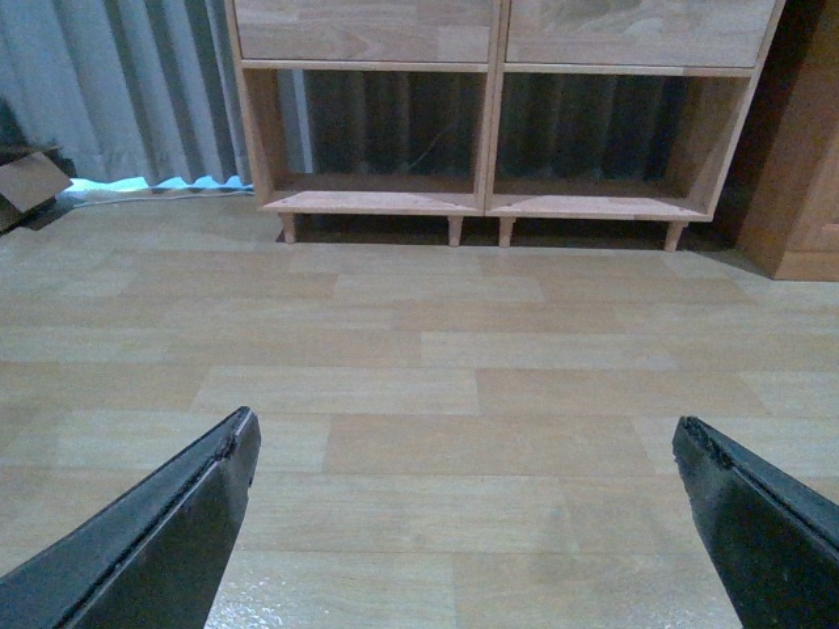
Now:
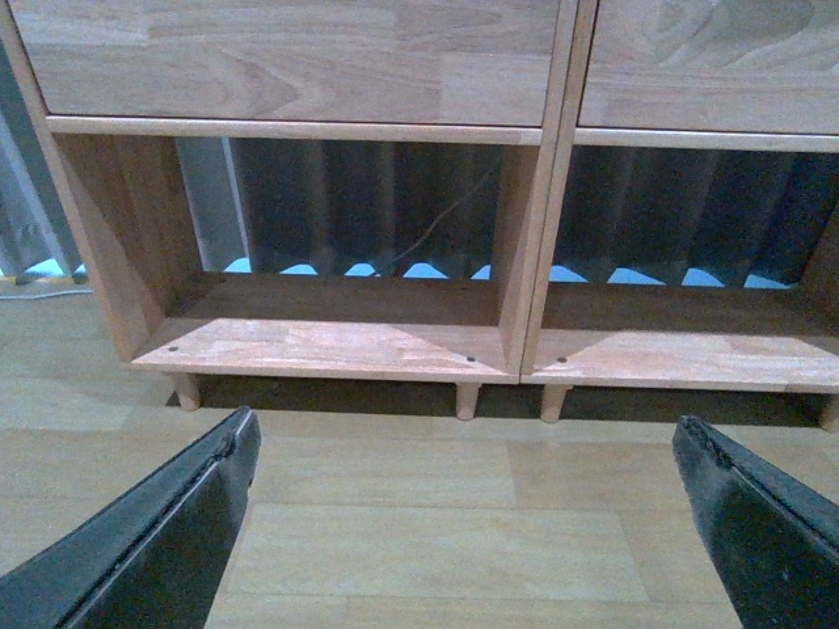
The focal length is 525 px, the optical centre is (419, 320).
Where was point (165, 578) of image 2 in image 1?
on the gripper
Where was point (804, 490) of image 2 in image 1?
on the gripper
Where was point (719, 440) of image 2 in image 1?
on the gripper
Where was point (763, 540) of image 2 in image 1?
on the gripper
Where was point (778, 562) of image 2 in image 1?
on the gripper
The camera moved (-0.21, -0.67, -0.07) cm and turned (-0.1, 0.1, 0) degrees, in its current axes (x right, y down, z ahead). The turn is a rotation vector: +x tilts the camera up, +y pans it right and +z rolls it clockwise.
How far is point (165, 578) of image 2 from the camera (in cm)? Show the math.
Same point in image 1: it moves with the camera, so can't triangulate
Depth ≈ 7.2 cm
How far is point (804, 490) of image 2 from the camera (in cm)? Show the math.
Same point in image 1: it moves with the camera, so can't triangulate
Depth ≈ 7.8 cm
